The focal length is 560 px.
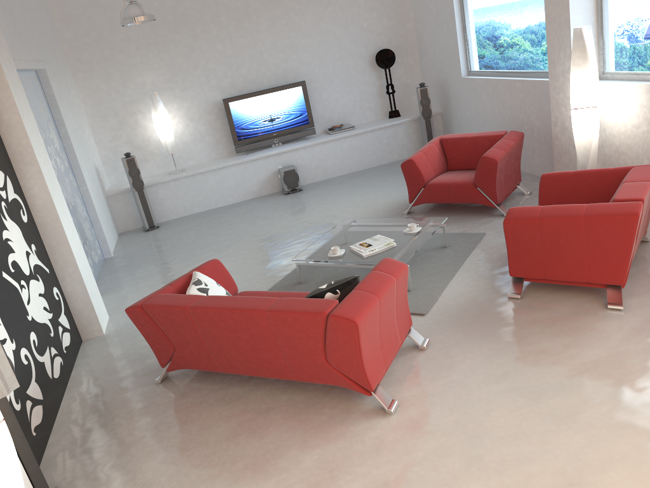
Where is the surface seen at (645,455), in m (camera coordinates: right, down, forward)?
(1.55, 1.02, 2.72)

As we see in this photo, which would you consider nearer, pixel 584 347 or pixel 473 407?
pixel 473 407

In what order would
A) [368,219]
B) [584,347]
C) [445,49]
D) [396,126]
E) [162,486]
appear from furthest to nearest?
[396,126] → [445,49] → [368,219] → [584,347] → [162,486]

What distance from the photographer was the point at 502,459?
288cm

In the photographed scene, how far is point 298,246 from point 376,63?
445cm

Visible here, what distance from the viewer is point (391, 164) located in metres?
9.27

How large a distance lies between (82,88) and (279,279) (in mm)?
5072

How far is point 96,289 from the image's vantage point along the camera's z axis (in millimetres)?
5456

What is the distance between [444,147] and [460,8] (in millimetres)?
2542

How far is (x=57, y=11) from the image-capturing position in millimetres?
8144

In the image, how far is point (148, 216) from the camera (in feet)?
27.5

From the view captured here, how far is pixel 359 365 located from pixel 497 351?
1.07 meters

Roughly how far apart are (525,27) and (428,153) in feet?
6.37

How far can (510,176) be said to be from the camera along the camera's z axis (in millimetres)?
6329

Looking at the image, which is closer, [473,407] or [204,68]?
[473,407]

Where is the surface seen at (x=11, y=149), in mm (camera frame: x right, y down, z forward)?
(-2584, -783, 4643)

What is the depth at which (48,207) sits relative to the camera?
4844mm

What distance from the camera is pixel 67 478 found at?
3439mm

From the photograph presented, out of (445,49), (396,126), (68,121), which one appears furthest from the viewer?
(396,126)

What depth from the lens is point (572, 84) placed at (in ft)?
17.5

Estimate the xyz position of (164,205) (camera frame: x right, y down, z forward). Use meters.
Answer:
(-2.48, -0.60, 8.73)

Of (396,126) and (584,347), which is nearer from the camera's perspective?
(584,347)

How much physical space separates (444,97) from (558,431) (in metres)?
7.01
